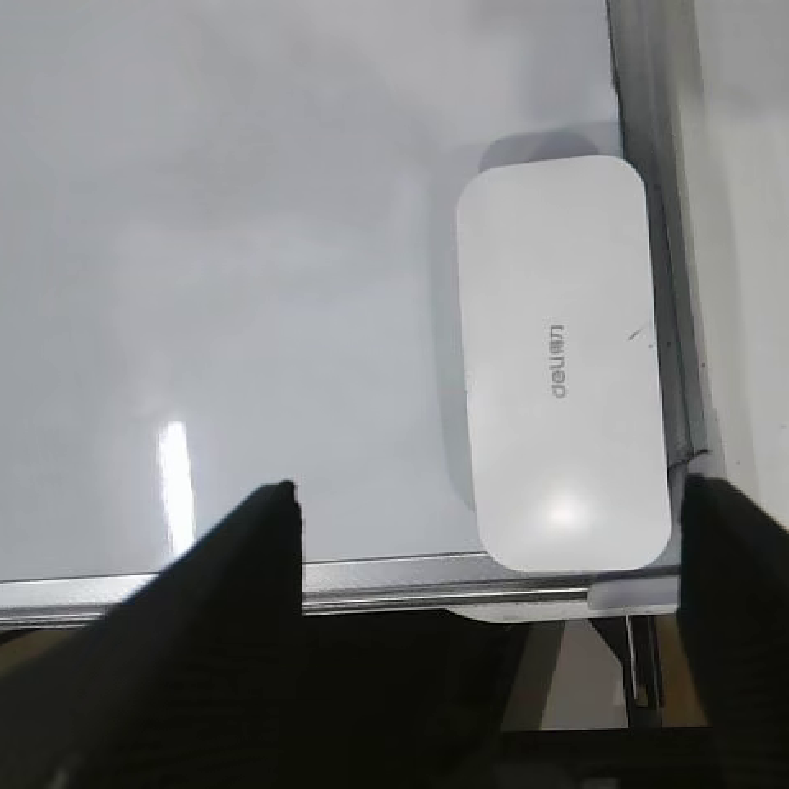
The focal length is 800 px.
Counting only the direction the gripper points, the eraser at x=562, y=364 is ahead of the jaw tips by 13.8 cm.
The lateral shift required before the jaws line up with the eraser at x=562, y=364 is 2.7 cm to the right.
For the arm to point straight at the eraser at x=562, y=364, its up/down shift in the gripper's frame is 3.5 cm down.
